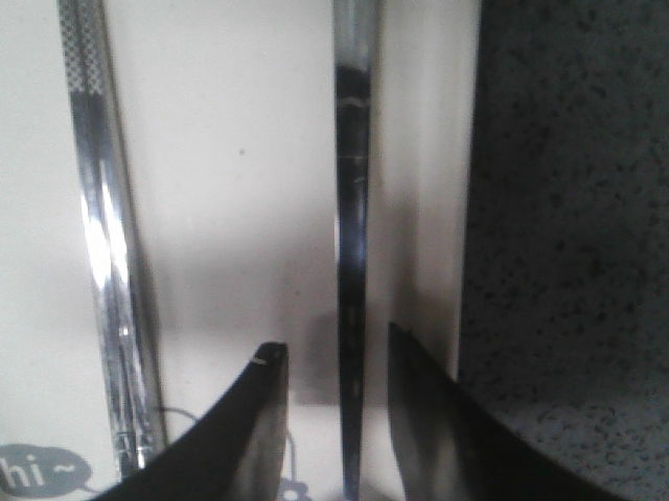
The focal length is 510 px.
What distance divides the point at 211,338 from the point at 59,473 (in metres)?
0.062

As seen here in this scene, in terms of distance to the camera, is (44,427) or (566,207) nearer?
(566,207)

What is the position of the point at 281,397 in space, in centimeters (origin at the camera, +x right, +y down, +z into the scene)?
(-1.0, 3.1, 10.1)

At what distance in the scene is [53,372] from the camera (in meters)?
0.136

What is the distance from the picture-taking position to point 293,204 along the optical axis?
0.397ft

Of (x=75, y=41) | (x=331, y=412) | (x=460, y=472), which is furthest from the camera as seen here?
(x=331, y=412)

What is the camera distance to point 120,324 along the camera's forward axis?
0.429 ft

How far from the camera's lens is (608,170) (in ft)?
0.386

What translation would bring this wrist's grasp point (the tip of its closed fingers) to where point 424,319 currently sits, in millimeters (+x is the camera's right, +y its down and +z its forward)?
(20, -12, 11)

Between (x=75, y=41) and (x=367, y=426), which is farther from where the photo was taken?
(x=367, y=426)

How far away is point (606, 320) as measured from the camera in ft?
0.416

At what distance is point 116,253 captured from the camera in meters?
0.126

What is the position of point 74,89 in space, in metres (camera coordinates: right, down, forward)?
(-0.057, -0.033, 0.115)

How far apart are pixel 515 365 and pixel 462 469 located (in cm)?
7.0

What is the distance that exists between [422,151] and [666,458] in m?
0.105

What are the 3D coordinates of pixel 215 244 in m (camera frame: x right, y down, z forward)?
(-0.028, 0.002, 0.125)

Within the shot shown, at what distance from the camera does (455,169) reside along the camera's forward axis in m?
0.115

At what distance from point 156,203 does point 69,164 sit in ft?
0.070

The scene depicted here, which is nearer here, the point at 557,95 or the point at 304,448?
the point at 557,95

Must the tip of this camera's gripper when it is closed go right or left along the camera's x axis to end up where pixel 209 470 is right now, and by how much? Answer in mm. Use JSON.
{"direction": "left", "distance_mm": 19}

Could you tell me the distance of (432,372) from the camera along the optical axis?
95mm

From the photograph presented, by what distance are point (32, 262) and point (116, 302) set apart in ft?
0.073

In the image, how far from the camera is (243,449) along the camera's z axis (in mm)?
73

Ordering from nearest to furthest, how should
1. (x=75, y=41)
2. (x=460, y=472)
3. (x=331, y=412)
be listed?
1. (x=460, y=472)
2. (x=75, y=41)
3. (x=331, y=412)

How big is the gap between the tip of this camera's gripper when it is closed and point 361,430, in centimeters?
2.7

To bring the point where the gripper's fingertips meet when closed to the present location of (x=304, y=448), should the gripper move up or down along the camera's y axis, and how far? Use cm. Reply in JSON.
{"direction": "down", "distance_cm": 2.4}

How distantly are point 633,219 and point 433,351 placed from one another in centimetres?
5.6
